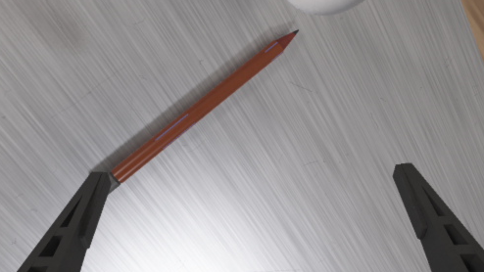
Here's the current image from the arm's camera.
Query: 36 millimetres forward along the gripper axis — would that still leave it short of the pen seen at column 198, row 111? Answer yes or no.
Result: yes
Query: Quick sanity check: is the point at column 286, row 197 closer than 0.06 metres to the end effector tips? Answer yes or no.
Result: no
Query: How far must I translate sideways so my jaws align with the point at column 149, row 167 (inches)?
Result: left: 1.8
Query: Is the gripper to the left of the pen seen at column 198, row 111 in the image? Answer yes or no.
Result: no
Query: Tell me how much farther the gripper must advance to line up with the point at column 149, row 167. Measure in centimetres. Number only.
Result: 3.5
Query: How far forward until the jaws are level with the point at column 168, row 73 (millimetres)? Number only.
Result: 56
